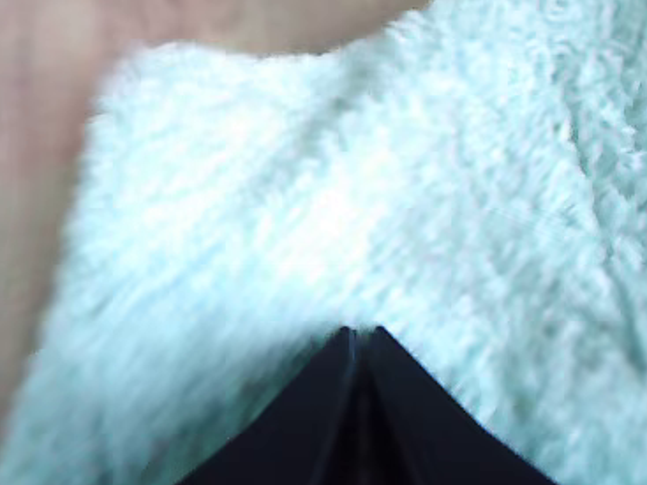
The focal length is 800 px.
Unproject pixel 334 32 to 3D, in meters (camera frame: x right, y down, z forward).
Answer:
(0.003, -0.052, 0.193)

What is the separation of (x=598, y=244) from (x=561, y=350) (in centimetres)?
1.9

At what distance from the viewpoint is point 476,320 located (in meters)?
0.129

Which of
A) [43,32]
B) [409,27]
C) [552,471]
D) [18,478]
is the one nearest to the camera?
[552,471]

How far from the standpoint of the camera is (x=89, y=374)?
0.460 feet

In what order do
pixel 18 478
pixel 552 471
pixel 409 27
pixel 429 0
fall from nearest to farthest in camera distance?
1. pixel 552 471
2. pixel 18 478
3. pixel 409 27
4. pixel 429 0

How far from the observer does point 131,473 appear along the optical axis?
0.128m

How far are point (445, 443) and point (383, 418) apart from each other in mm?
14

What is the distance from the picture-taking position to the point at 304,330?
135mm

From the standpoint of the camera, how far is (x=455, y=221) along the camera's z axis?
0.456 feet

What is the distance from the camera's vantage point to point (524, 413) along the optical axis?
0.118 m

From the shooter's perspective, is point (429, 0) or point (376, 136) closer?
point (376, 136)

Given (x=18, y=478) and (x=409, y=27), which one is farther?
(x=409, y=27)

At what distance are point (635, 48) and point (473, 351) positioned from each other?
6.4 cm

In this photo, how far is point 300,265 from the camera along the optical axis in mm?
141

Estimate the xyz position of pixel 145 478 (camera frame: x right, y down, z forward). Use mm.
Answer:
(-27, 36, 128)

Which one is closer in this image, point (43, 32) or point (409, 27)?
point (409, 27)

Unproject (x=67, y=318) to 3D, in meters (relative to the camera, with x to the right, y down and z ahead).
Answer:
(-0.046, 0.014, 0.148)

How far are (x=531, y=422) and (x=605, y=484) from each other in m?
0.013

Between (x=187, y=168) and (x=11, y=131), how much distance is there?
0.073 m

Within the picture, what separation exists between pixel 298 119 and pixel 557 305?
65mm

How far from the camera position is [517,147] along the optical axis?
14.2cm

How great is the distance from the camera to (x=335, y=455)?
0.321 feet
